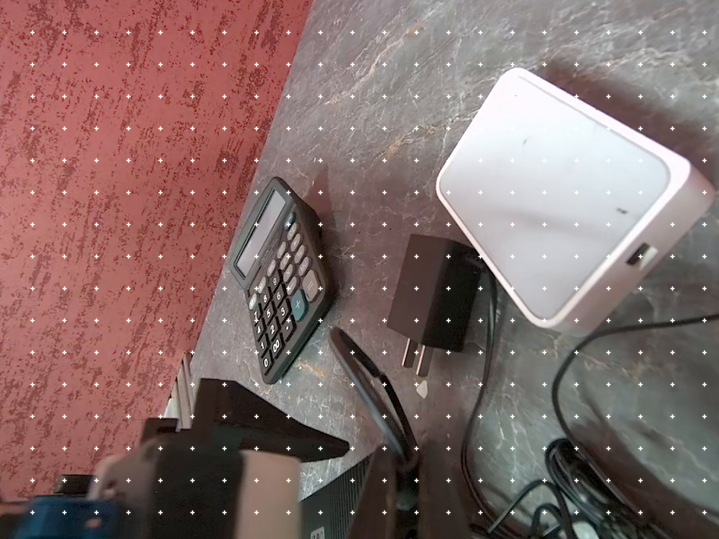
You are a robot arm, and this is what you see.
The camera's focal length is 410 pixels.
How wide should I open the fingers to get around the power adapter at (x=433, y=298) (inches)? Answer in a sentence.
The power adapter at (x=433, y=298) is approximately 1.6 inches in width.

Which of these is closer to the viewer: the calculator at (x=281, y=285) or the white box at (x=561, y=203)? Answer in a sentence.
Looking at the calculator at (x=281, y=285) and the white box at (x=561, y=203), the camera sits closer to the white box.

